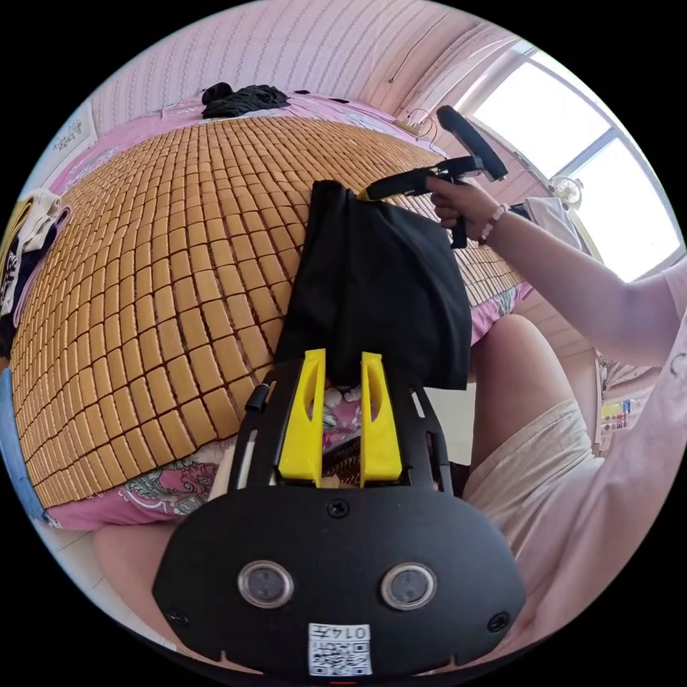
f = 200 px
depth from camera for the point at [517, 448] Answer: The range from the camera to the point at [517, 448] is 17.8 cm.
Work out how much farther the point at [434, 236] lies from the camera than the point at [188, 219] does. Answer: The point at [434, 236] is more remote from the camera than the point at [188, 219] by 13.4 cm.
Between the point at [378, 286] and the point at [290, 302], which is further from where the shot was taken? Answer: Between the point at [290, 302] and the point at [378, 286], the more distant from the lens is the point at [378, 286].
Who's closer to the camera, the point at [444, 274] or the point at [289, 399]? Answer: In the comparison between the point at [444, 274] and the point at [289, 399], the closer to the camera is the point at [289, 399].
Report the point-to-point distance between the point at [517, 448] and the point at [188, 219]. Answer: The actual distance between the point at [517, 448] and the point at [188, 219] is close to 49.5 cm.
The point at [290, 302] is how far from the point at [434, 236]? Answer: The point at [290, 302] lies at a distance from the point at [434, 236] of about 28.6 cm.
